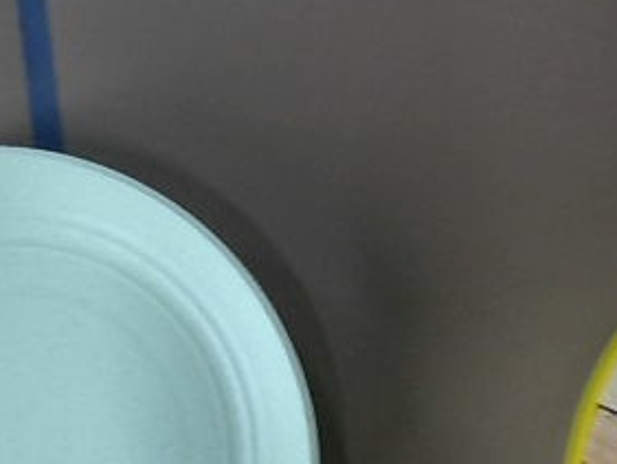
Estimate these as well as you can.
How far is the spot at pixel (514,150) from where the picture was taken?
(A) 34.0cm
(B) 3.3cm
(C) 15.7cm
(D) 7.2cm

A

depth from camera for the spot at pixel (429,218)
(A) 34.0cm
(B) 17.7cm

A

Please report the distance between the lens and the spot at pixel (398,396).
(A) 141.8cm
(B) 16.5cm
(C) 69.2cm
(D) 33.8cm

D

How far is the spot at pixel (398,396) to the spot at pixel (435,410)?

1.3cm.

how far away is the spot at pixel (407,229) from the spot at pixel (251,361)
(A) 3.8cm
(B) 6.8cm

B

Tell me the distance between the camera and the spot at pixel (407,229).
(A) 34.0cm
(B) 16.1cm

A

